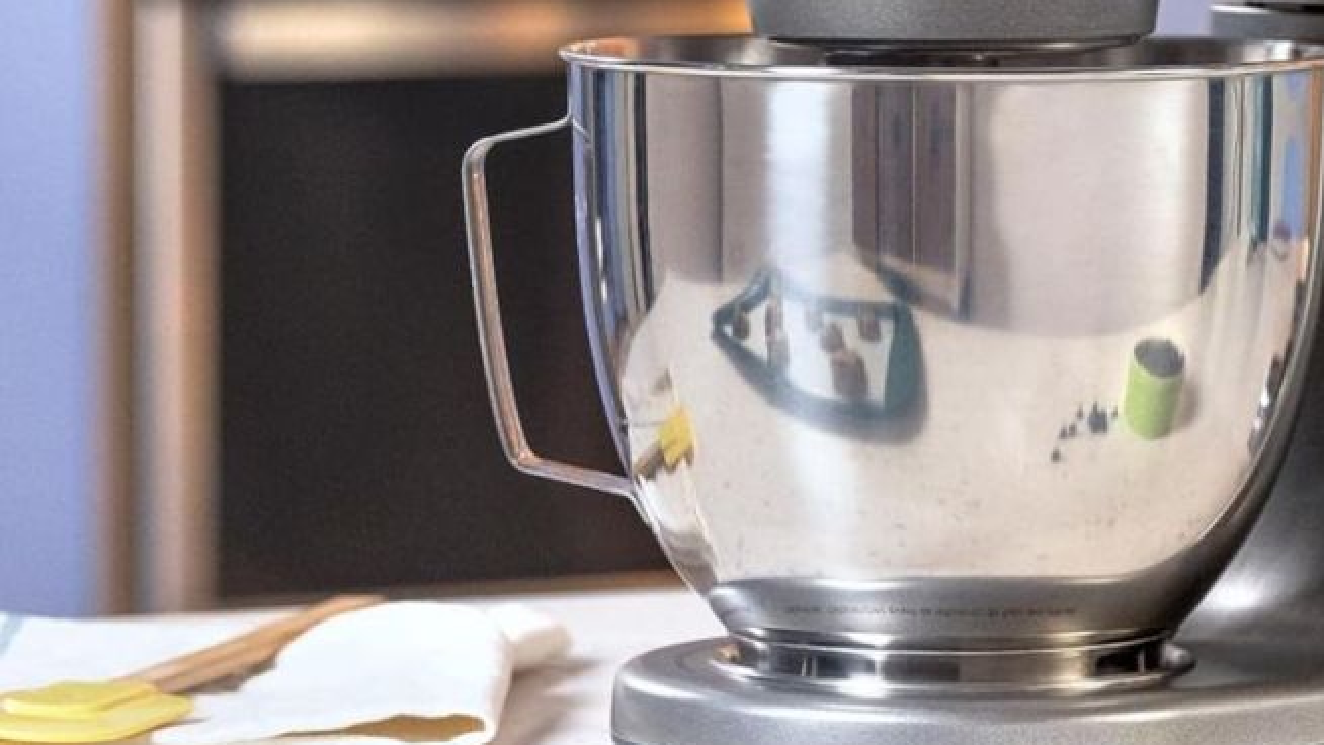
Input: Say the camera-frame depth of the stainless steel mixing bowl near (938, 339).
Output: 1.56 m
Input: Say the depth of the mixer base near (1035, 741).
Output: 1.59 m
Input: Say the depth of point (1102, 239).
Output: 1.57 m
